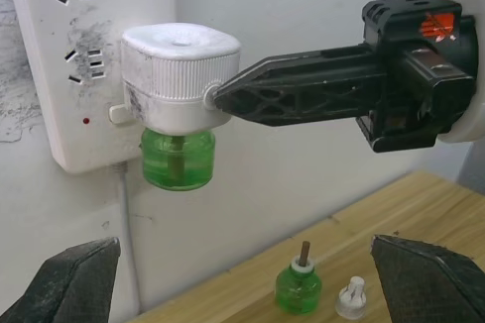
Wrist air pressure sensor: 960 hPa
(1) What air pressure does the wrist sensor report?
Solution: 960 hPa
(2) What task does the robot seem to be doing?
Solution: It seems to be handling a plug-in liquid vaporizer at a wall socket, possibly to change its refill bottle.
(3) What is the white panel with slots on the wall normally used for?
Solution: It is normally used to supply electricity to devices that are plugged into it.
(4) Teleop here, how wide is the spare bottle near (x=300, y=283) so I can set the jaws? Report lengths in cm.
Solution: I'd estimate 4.1 centimetres.
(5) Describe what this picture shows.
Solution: A black robot gripper touches a white plug-in device holding a green bottle at a wall socket, while another green bottle and a small whitish cap-like piece sit on a wooden surface below.
